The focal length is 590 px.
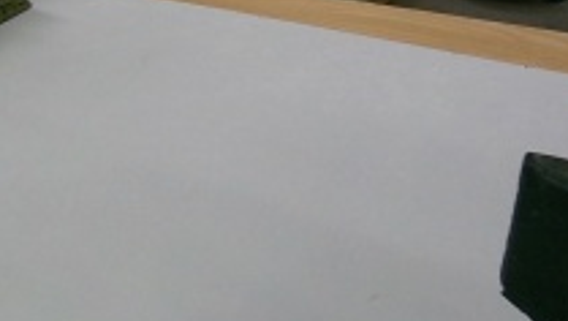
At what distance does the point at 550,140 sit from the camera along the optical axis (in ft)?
1.147

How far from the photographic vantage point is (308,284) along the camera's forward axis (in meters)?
0.273

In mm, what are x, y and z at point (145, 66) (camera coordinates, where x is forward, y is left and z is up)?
(430, 104, 70)

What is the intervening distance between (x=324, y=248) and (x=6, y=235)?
0.545ft

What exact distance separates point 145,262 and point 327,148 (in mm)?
126

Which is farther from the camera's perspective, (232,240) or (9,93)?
(9,93)

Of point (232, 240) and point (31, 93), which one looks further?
point (31, 93)

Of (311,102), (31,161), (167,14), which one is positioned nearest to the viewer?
(31,161)

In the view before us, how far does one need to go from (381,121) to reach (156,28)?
0.704ft

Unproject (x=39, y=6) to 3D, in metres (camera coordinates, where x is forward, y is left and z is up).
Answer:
(0.529, 0.233, 0.147)

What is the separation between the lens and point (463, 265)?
28.1 centimetres

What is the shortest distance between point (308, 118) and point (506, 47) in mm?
182

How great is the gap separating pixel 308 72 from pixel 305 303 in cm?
19.3

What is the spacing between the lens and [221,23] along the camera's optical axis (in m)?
0.481

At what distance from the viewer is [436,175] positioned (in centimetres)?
32.9

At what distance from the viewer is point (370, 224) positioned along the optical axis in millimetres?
302

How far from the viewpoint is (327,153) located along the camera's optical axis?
345 mm

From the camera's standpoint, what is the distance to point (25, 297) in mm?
265

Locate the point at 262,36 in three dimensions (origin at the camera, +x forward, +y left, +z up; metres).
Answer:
(0.457, 0.018, 0.096)

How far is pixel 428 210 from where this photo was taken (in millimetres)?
308

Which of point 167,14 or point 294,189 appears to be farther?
point 167,14

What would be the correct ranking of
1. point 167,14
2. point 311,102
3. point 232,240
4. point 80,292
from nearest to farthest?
point 80,292, point 232,240, point 311,102, point 167,14

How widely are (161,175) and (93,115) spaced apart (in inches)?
3.31
